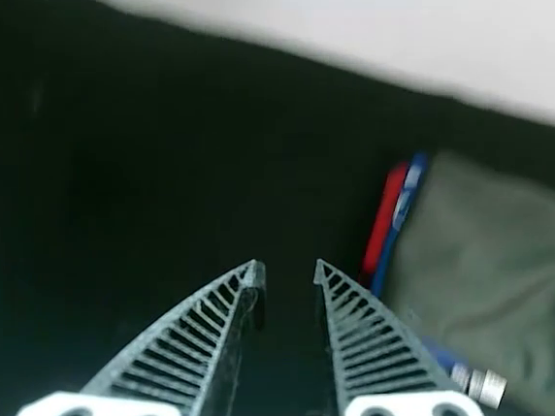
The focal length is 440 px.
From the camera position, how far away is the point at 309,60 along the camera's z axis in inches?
19.37

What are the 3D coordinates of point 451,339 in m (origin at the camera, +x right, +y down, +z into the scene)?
(0.122, 0.093, 0.302)

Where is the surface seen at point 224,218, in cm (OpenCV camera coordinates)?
(-4.9, 1.0, 40.5)

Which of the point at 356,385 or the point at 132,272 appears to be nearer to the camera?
the point at 356,385

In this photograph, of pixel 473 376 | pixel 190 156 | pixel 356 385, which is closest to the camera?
pixel 356 385

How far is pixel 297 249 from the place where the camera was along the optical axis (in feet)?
1.295

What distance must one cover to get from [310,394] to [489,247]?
180mm

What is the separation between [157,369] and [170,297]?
290 mm

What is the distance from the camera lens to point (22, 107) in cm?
44.4

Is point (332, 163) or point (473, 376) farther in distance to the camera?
point (332, 163)

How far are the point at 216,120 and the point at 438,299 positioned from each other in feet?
0.901

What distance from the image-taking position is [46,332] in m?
0.357

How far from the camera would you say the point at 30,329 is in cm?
35.7

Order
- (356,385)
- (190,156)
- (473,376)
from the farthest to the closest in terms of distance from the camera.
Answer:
(190,156) > (473,376) > (356,385)

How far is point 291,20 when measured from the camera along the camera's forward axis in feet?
1.599

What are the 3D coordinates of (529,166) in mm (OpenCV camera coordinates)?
(261, -43, 446)

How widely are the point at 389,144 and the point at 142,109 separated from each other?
0.838 ft

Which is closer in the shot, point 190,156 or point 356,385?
point 356,385

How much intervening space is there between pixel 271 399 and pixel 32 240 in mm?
243

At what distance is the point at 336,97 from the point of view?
18.59 inches

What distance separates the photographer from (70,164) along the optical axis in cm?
42.2

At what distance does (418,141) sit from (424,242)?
0.161 meters

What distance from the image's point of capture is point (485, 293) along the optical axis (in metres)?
0.318
